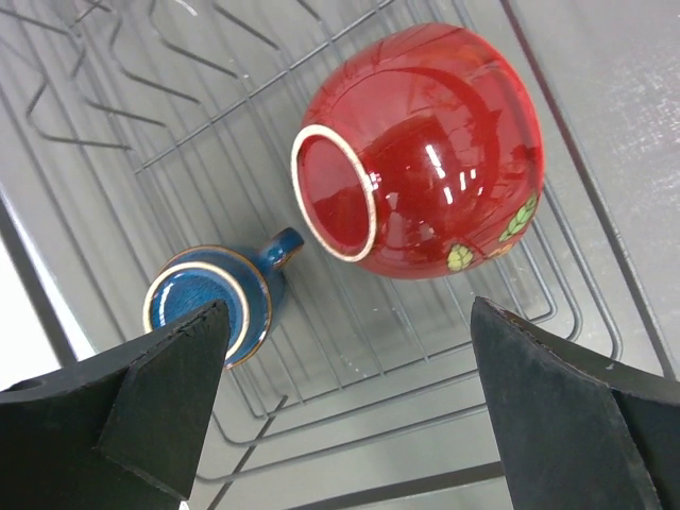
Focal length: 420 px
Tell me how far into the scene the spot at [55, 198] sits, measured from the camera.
33.9 centimeters
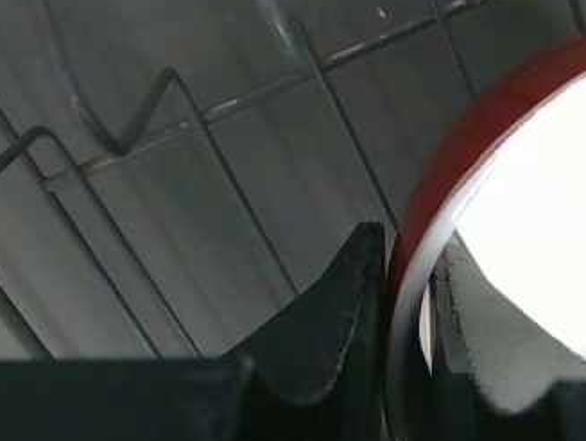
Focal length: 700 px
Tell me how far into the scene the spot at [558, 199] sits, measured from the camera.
15.6 centimeters
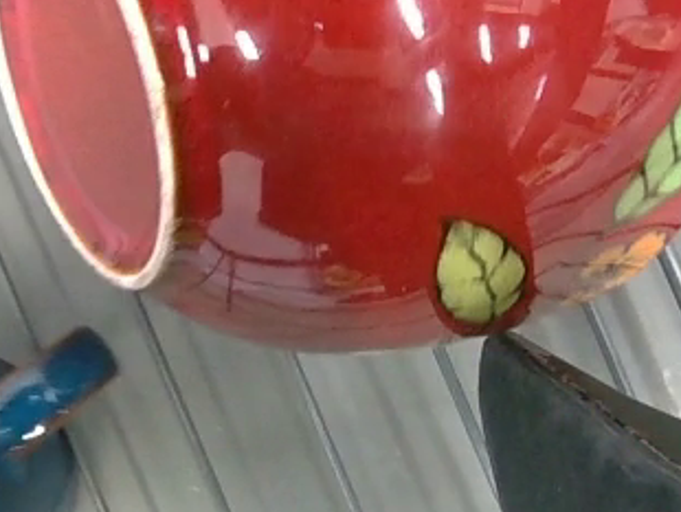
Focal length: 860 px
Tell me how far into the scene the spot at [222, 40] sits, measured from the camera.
9.1 centimeters
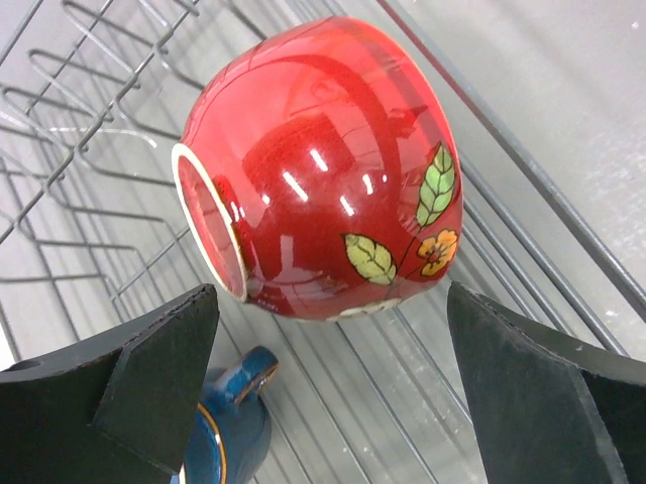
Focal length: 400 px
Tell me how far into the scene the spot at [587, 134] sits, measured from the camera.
17.0 centimeters
